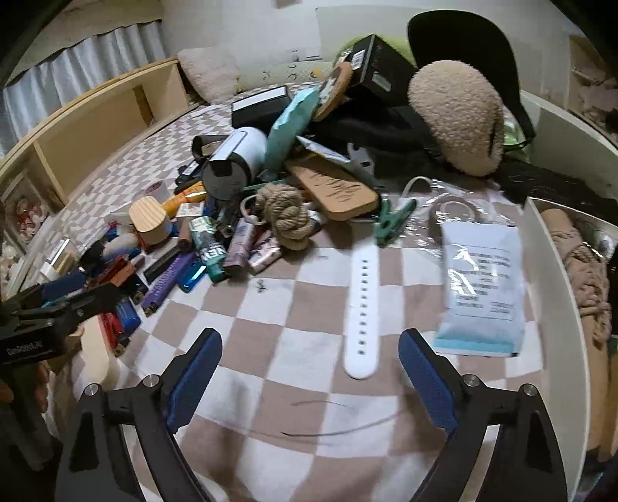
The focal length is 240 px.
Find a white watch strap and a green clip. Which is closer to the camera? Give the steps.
White watch strap: at (363, 305), depth ≈ 15.5 cm
Green clip: at (393, 223), depth ≈ 18.3 cm
Comparison: 15.5 < 18.3
Closer: white watch strap
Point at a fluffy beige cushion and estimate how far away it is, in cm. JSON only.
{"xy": [459, 116], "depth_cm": 17.9}
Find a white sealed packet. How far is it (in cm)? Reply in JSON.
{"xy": [482, 285], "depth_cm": 12.6}
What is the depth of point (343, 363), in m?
0.132
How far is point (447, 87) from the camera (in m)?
0.176
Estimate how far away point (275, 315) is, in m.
0.163
